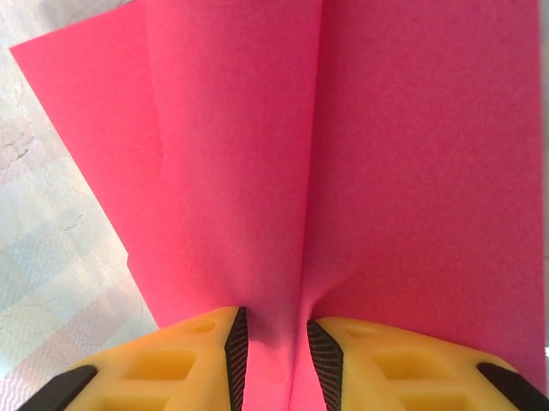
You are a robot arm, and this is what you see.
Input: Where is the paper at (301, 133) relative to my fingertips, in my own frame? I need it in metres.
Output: Right 0.002 m, up 0.052 m, back 0.008 m.
